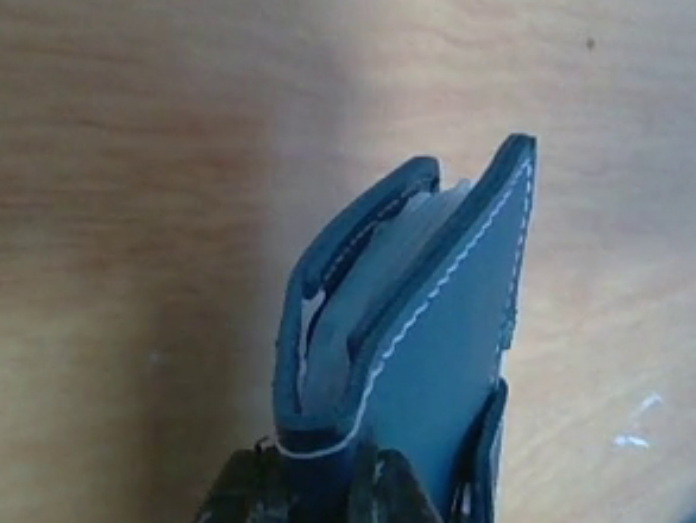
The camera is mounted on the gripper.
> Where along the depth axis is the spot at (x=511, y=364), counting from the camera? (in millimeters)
~255 millimeters.
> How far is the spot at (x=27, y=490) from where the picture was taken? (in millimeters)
~134 millimeters.
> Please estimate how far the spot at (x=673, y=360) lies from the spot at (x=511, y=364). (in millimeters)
~151 millimeters.
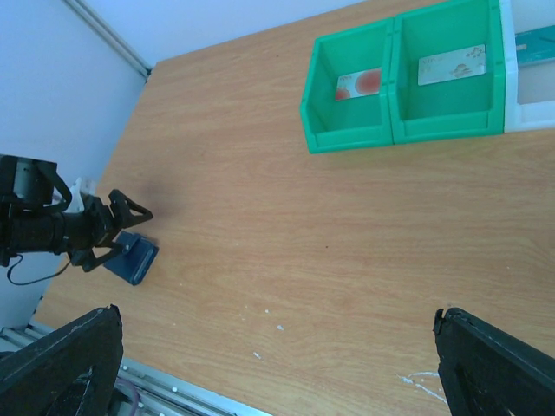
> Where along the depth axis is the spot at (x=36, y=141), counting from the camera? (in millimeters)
~755 millimeters.
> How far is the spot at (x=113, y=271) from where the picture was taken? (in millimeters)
~603 millimeters.
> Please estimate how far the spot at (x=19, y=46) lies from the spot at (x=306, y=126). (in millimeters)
~682 millimeters.
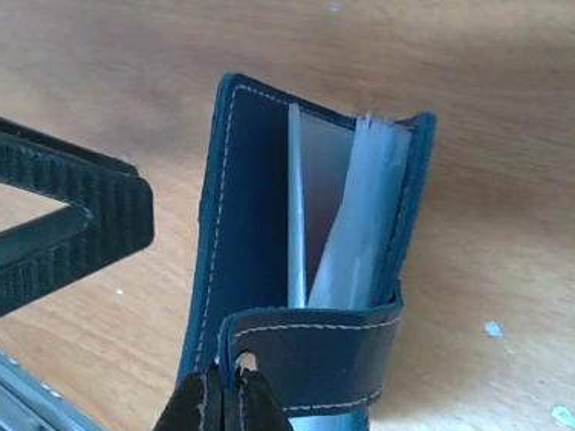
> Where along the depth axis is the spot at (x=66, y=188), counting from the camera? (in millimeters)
~128 millimeters.
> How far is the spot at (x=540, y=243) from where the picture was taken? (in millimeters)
~181 millimeters.
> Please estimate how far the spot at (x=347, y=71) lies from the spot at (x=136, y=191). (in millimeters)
~102 millimeters.
